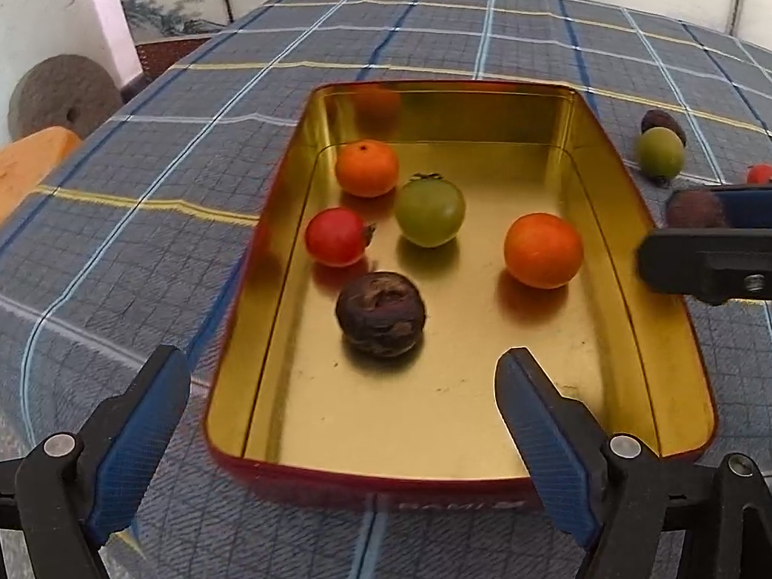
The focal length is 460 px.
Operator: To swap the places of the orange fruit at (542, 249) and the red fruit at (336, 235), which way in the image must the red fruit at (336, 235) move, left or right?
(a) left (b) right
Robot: (b) right
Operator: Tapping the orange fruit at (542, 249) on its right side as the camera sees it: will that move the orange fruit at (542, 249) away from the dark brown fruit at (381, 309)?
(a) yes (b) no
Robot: (b) no
